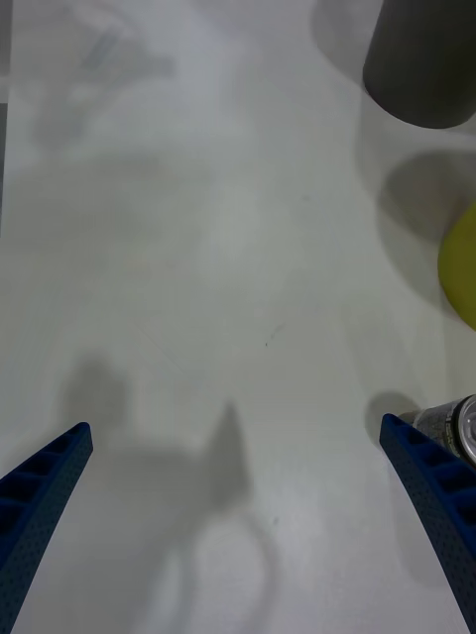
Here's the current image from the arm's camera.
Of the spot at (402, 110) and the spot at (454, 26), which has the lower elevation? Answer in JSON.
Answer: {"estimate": "spot at (402, 110)"}
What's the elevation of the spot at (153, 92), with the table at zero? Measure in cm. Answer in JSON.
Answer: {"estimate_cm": 0.0}
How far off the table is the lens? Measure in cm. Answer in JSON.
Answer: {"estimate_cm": 32.6}
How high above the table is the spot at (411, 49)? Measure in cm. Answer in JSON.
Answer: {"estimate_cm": 8.0}
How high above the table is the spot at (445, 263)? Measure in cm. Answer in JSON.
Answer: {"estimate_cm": 1.7}
